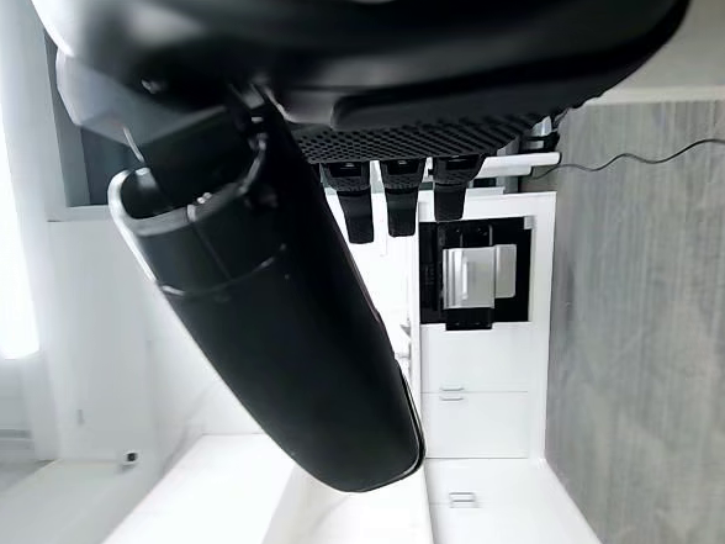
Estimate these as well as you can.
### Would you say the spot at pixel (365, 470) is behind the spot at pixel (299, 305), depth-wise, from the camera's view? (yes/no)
yes

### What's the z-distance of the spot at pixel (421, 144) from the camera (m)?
0.083m

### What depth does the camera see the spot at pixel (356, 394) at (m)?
0.071m

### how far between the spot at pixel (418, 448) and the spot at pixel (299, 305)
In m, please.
0.054m

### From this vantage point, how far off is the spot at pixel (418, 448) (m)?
0.090m

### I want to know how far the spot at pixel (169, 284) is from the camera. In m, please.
0.059m

